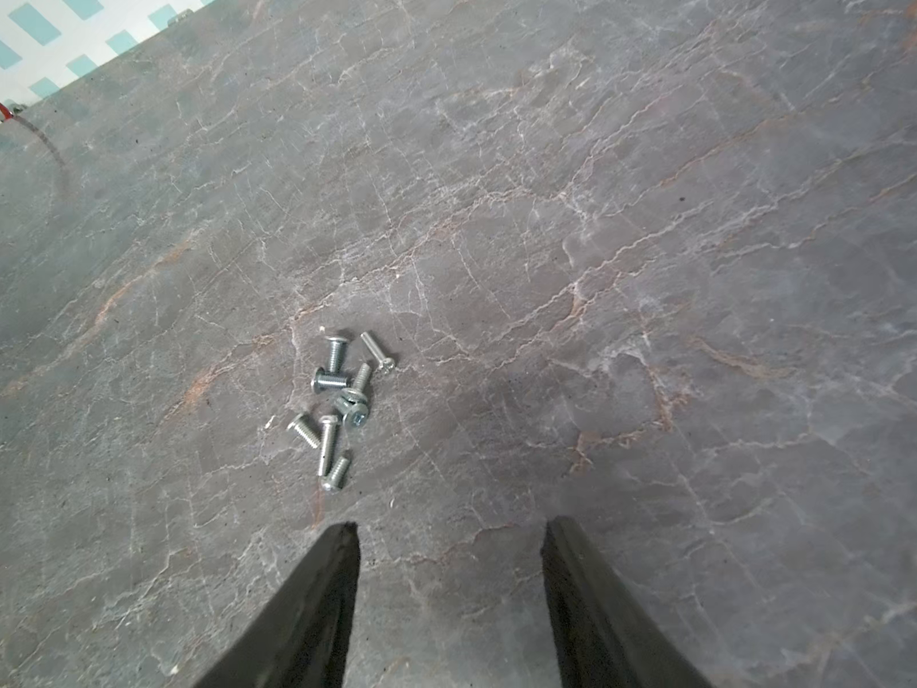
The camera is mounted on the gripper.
What distance along the pointing axis separates the jaws from the stubby screw seen at (329, 421)? (Unit: millimetres)

72 mm

The stubby screw seen at (329, 421) - right of the hand or not? Write 1 for yes and 0 for no.

0

